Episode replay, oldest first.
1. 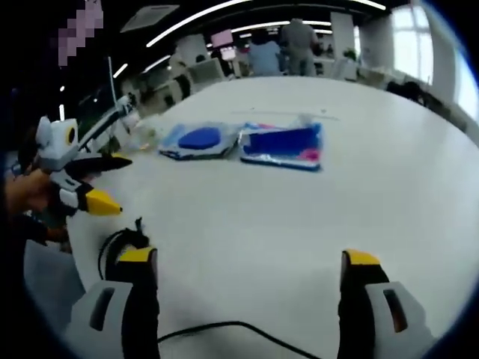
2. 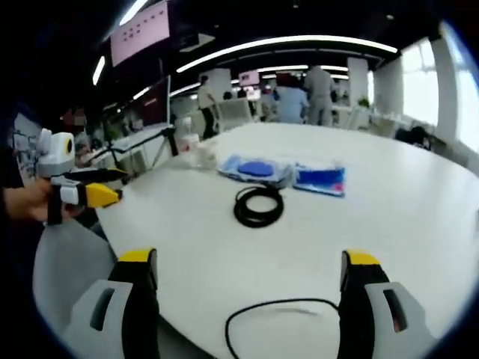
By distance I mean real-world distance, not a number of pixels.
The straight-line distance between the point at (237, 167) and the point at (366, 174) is 16.0in.
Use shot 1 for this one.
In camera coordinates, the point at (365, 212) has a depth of 6.1in.
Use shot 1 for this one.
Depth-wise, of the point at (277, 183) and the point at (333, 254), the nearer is the point at (333, 254).
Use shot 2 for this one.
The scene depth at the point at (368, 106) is 87.9in.
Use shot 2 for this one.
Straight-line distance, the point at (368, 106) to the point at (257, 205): 136.6in.
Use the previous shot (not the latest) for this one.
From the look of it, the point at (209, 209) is 8.1in from the camera.
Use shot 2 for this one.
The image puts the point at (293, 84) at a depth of 98.1in.
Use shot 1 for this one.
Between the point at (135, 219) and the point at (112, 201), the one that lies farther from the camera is the point at (135, 219).
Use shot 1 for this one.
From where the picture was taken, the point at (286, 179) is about 8.6in away.
